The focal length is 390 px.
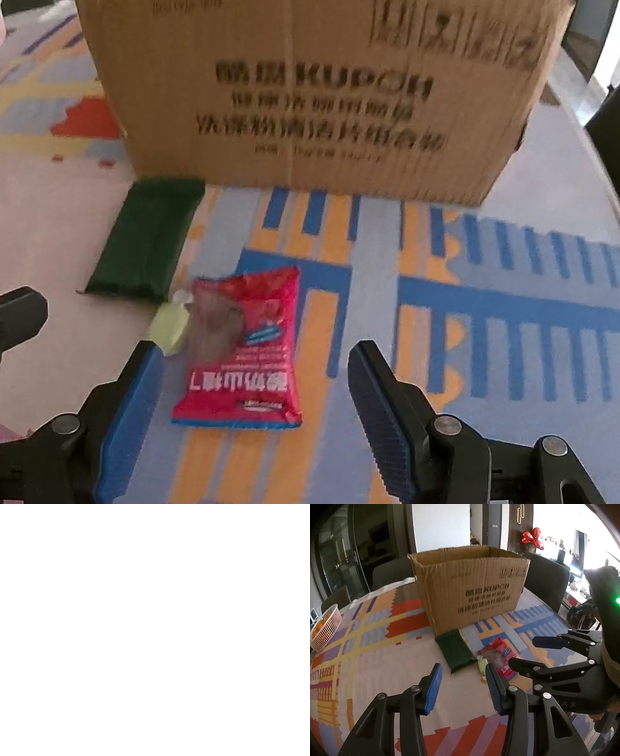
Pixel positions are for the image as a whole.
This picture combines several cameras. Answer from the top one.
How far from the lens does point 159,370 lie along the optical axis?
107 millimetres

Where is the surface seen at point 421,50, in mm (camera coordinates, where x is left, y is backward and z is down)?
(-52, -153, -87)

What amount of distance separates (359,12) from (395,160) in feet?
0.30

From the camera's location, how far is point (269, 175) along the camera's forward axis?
0.23 meters

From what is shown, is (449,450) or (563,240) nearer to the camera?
(449,450)

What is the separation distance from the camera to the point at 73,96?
0.31 metres

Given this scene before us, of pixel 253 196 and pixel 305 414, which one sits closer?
pixel 305 414

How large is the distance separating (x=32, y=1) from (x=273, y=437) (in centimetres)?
92.6

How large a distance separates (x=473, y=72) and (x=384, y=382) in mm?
143

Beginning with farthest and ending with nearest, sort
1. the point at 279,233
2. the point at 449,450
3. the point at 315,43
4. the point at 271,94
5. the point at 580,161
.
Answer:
the point at 580,161 > the point at 279,233 > the point at 271,94 > the point at 315,43 > the point at 449,450

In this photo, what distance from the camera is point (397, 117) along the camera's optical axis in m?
0.19

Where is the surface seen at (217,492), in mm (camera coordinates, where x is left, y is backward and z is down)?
(37, -144, 105)

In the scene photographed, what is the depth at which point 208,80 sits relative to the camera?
173mm

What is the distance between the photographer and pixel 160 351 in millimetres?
110

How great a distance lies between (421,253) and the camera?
222mm

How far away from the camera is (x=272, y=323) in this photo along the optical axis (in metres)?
0.17
